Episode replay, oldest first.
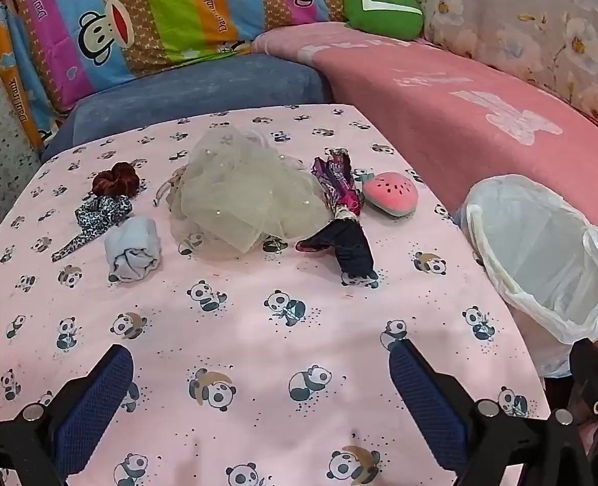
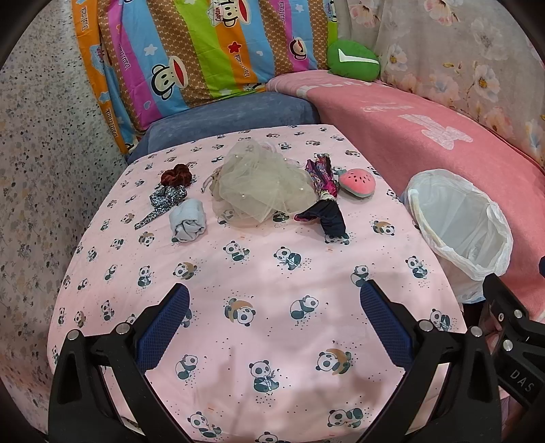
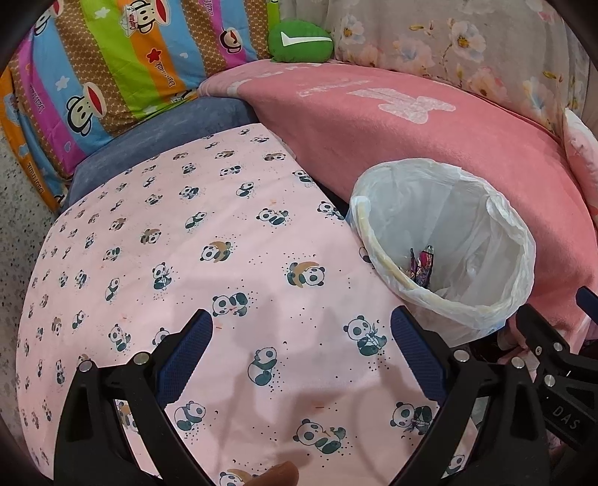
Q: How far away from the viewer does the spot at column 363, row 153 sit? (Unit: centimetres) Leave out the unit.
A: 44
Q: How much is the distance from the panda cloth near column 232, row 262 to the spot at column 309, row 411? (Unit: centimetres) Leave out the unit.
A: 16
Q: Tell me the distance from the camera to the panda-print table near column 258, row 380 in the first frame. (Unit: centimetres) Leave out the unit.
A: 22
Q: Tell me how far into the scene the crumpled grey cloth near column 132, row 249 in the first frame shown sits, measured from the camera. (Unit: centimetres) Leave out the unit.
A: 26
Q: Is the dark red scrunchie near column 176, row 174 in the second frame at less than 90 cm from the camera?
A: Yes.
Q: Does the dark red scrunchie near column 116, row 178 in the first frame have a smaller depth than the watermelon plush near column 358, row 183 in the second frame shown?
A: No.
